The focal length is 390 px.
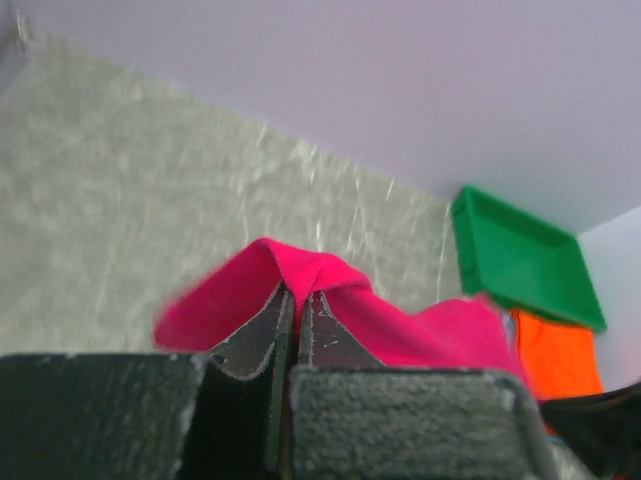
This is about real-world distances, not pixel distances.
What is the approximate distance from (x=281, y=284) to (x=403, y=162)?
2.260 feet

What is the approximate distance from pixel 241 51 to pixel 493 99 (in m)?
0.41

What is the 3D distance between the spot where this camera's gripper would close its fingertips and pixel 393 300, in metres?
0.54

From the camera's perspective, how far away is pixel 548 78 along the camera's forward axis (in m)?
0.61

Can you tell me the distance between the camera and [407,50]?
58.5cm

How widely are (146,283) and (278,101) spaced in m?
0.38

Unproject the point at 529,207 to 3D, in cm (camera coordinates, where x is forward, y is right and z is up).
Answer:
(87.8, 47.4, 7.9)

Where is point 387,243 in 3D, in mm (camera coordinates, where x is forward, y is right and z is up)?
(718, 124, -2)

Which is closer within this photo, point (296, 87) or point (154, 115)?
point (154, 115)

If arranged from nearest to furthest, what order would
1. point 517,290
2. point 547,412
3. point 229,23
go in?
1. point 547,412
2. point 229,23
3. point 517,290

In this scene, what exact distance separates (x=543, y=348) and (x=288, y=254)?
0.75 meters

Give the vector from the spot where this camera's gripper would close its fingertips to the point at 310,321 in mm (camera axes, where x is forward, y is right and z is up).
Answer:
(-48, 4, -3)

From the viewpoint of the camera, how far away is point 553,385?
70.1 centimetres

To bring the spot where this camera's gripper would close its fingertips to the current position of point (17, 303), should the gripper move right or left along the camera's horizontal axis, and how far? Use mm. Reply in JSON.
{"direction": "left", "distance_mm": 315}

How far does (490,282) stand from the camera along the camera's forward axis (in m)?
0.81

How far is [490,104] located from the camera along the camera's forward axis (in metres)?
0.66

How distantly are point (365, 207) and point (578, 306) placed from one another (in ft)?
1.86

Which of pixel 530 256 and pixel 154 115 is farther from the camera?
pixel 530 256

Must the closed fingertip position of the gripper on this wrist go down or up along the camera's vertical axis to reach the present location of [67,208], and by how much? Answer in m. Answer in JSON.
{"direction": "up", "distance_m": 0.060}

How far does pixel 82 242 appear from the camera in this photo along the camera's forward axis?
471 millimetres

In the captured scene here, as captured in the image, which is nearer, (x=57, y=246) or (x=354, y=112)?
(x=57, y=246)

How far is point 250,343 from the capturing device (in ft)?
0.28

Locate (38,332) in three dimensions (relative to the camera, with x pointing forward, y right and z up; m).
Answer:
(0.409, -0.296, -0.095)

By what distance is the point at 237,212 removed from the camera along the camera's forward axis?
23.47 inches

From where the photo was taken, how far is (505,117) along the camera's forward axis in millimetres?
677

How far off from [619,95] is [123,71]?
2.618 ft

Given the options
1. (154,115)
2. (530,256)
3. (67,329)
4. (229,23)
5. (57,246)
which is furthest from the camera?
(530,256)
